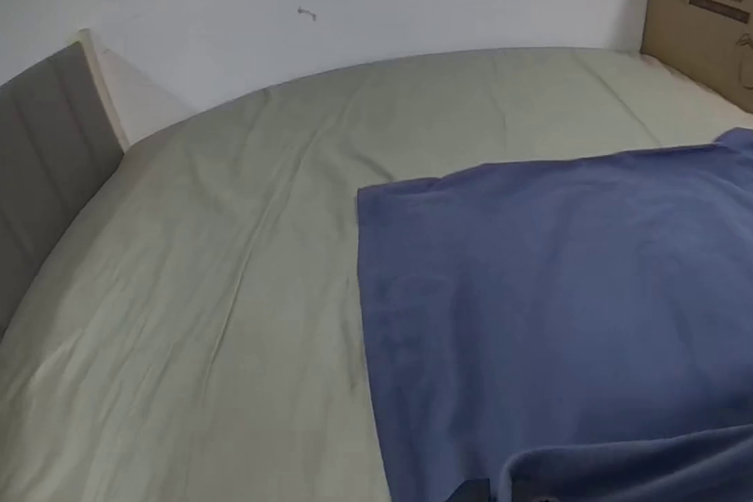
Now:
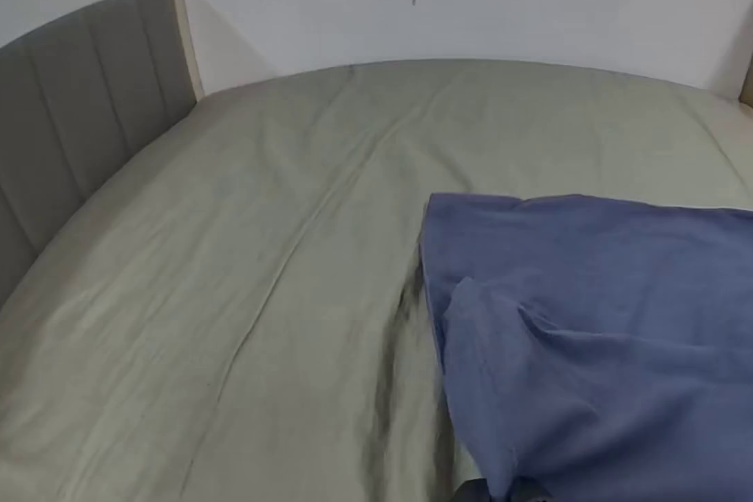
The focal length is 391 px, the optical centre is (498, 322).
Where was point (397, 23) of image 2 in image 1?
[301, 40]
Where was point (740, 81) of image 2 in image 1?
[639, 34]
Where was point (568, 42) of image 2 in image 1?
[466, 28]
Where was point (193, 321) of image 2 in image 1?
[170, 342]
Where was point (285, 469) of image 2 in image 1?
[275, 439]
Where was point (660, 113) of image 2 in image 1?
[560, 79]
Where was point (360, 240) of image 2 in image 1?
[302, 241]
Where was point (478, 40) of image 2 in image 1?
[381, 42]
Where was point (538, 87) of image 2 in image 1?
[443, 76]
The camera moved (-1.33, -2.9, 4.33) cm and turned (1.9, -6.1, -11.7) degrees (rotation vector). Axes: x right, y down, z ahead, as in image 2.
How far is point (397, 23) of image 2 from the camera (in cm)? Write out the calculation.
Same point in image 1: (301, 40)
Lens distortion: too large to triangulate
Estimated depth ≈ 72.5 cm
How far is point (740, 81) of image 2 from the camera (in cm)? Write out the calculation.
Same point in image 1: (639, 34)
Lens distortion: too large to triangulate
Estimated depth ≈ 85.0 cm
